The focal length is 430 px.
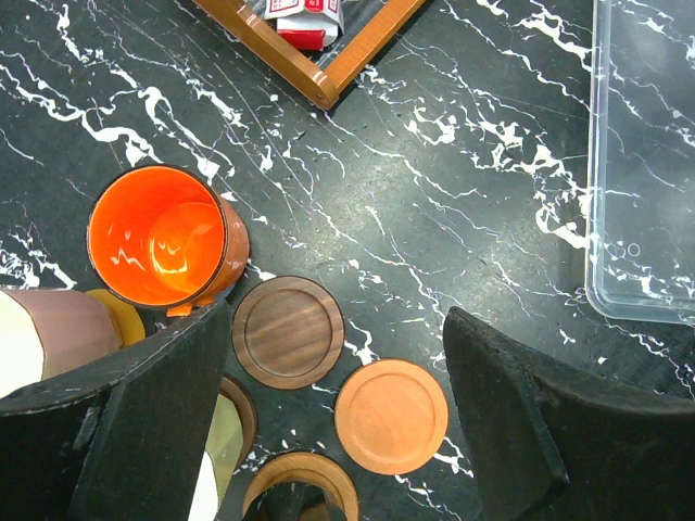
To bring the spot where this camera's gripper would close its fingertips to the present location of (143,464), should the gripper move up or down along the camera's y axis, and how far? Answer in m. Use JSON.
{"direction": "down", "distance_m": 0.023}

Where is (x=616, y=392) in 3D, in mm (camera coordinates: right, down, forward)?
(51, 24, 77)

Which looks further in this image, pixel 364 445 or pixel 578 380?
pixel 364 445

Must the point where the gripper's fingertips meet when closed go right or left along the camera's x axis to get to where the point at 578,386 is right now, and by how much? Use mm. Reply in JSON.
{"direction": "right", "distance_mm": 46}

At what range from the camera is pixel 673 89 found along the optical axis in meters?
0.36

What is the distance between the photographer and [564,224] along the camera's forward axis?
352 mm

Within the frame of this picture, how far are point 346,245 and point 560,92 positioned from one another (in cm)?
22.5

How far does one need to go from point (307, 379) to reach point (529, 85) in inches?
12.07

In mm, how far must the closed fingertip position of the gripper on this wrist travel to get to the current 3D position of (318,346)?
194

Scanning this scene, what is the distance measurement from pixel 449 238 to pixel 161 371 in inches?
11.40

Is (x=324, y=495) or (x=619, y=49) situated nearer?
(x=324, y=495)

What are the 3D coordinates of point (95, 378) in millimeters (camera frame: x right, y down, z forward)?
(-48, 23, 83)

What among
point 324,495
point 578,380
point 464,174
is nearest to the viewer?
point 578,380

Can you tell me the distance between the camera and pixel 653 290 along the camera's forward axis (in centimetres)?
35.0

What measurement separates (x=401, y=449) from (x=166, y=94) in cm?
34.6

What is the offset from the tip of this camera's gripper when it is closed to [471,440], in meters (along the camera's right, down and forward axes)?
(0.038, 0.030, -0.033)

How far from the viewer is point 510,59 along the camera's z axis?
0.36m

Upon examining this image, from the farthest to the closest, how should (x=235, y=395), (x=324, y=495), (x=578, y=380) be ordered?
(x=235, y=395) → (x=324, y=495) → (x=578, y=380)

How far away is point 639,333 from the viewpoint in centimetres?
34.8

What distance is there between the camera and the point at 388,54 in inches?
14.08

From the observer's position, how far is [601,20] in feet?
1.19

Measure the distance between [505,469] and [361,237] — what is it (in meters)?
0.27

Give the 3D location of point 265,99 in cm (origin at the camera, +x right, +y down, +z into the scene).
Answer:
(-6.2, -13.7, 35.3)

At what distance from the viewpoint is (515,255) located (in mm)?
350

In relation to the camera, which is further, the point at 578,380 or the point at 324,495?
the point at 324,495

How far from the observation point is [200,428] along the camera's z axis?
0.12 m

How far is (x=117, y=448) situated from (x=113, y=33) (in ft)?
1.27
